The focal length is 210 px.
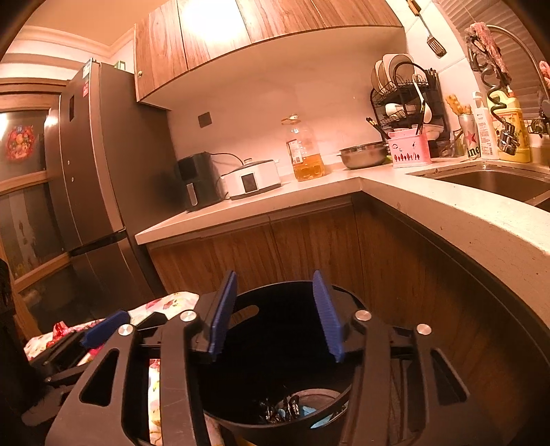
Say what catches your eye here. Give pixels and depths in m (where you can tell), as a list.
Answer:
- sink (495,182)
- tall fridge (96,165): 0.652 m
- blue glove (308,410)
- crumpled black plastic bag (275,410)

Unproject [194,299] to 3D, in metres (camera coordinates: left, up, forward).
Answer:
(0.199, -0.189, 0.489)

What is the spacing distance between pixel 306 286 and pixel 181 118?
1.413 m

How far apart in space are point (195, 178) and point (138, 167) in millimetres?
333

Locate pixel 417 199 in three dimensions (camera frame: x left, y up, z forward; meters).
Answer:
(-0.218, 0.039, 0.267)

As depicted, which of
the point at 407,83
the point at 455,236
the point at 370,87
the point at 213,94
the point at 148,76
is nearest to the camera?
the point at 455,236

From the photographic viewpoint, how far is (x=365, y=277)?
2.476 feet

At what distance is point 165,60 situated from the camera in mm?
791

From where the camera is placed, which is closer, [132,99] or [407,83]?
[407,83]

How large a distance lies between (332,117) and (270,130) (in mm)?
379

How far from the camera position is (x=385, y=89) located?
0.793 meters

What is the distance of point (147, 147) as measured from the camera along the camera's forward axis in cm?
100.7

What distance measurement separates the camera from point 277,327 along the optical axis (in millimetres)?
320

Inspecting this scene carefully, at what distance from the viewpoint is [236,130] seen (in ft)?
3.963

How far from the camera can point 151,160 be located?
3.393 feet

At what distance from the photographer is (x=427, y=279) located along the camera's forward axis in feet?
1.029

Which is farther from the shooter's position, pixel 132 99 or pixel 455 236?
pixel 132 99

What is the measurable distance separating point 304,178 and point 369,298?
0.633 metres
